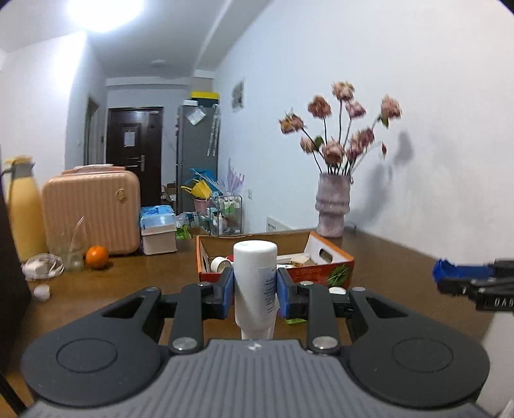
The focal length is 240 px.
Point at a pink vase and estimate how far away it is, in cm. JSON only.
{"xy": [332, 198], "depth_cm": 83.8}
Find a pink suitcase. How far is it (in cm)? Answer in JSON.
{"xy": [104, 196], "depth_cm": 54.7}
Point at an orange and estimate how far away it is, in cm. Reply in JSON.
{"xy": [97, 256], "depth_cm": 50.0}
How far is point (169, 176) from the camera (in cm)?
463.5
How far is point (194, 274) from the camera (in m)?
0.551
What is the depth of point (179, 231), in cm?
271.6
